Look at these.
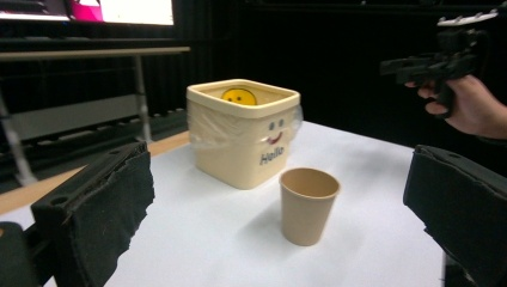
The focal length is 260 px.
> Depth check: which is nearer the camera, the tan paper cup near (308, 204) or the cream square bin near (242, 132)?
The tan paper cup.
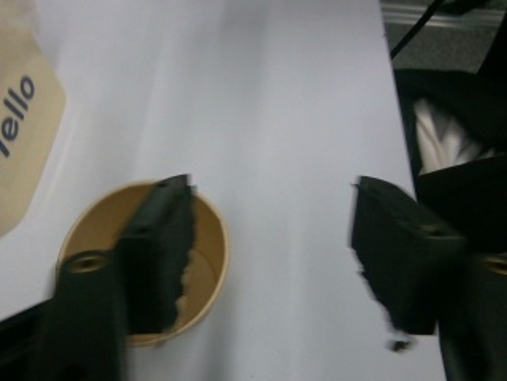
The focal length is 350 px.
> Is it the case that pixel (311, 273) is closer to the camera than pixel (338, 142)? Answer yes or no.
Yes.
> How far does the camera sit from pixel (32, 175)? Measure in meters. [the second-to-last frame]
1.60 metres.
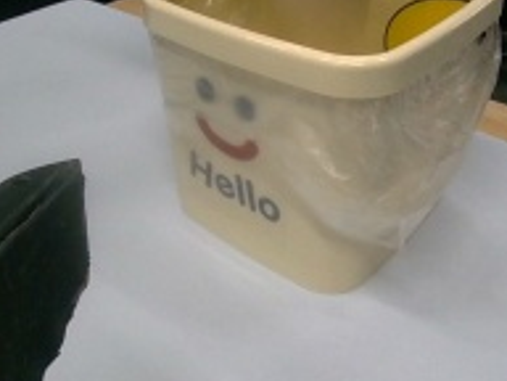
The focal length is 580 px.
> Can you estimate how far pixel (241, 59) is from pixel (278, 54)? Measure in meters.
0.02 metres.
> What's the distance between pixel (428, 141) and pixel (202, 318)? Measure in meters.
0.15 metres.
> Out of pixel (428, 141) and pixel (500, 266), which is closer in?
Pixel (428, 141).
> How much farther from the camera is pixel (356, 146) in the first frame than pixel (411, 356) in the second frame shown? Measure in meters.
0.43 metres.
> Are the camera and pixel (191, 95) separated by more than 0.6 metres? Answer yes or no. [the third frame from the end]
No.
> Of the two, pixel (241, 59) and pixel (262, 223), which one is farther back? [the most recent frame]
Pixel (262, 223).
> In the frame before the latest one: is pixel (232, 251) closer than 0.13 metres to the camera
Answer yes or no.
No.
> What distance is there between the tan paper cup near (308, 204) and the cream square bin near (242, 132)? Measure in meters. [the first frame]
0.15 metres.
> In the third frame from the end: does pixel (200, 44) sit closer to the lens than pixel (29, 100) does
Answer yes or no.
No.
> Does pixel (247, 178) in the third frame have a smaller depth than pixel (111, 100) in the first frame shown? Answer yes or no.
Yes.
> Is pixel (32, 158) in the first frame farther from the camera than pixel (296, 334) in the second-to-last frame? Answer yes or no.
Yes.
